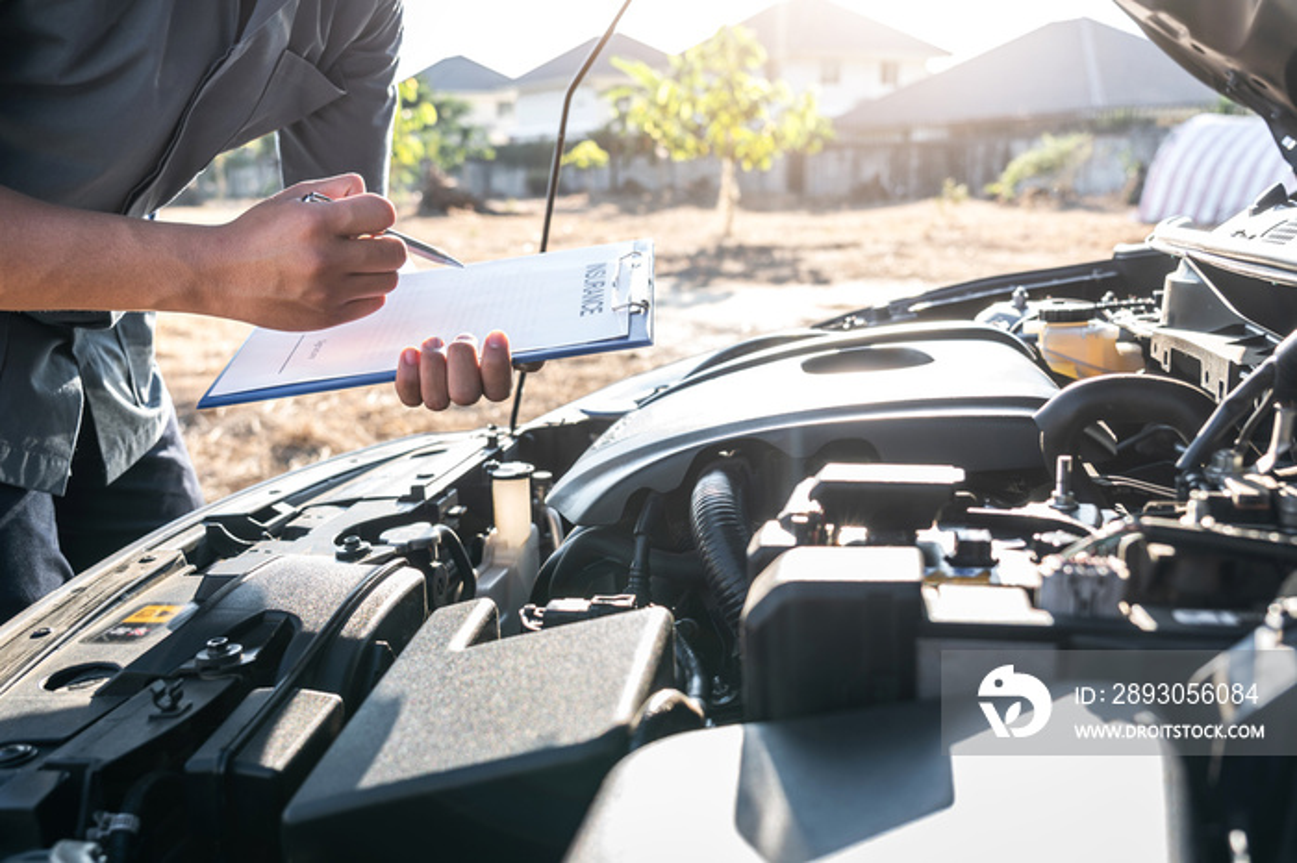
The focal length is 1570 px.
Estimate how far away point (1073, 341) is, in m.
1.16
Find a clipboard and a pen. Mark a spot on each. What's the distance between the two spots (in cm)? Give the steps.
Clipboard: at (451, 310), depth: about 105.9 cm
Pen: at (404, 237), depth: about 106.4 cm
Offset across the image: about 5.9 cm
Depth offset = 106.4 - 105.9 = 0.5 cm
Distance = sqrt(offset across the image^2 + depth offset^2) = sqrt(5.9^2 + 0.5^2) = 5.9 cm
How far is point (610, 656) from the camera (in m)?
0.76
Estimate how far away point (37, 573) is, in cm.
115.1
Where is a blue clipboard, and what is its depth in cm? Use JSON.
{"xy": [617, 300], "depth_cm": 98.1}
